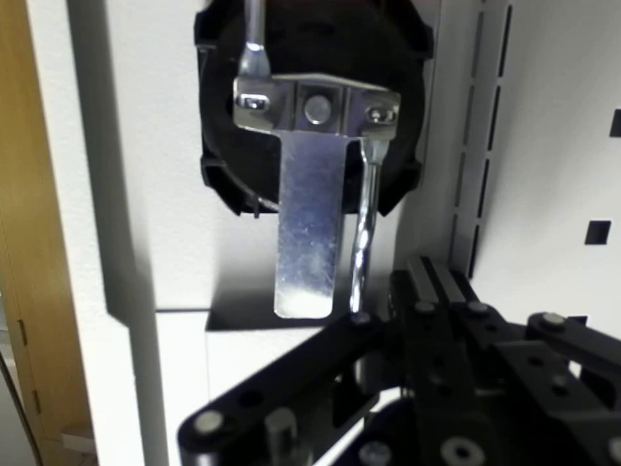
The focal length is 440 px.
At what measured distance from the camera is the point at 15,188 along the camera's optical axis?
1.55 m

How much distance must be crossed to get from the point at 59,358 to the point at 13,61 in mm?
1040

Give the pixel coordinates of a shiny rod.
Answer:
(365, 239)

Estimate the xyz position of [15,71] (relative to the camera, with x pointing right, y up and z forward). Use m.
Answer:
(-0.907, 0.499, 1.425)

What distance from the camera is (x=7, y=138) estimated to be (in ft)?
4.92

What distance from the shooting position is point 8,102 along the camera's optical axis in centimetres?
146.2

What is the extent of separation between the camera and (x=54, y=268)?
1.61 m

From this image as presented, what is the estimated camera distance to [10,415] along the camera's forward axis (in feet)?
6.57

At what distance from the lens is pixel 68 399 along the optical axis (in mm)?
1776

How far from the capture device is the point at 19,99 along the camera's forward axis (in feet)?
4.76

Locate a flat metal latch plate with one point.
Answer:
(310, 226)

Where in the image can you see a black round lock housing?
(330,38)

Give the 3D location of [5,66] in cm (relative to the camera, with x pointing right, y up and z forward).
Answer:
(-93.7, 51.5, 142.7)

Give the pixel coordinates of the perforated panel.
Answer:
(558, 175)

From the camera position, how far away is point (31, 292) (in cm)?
165.4
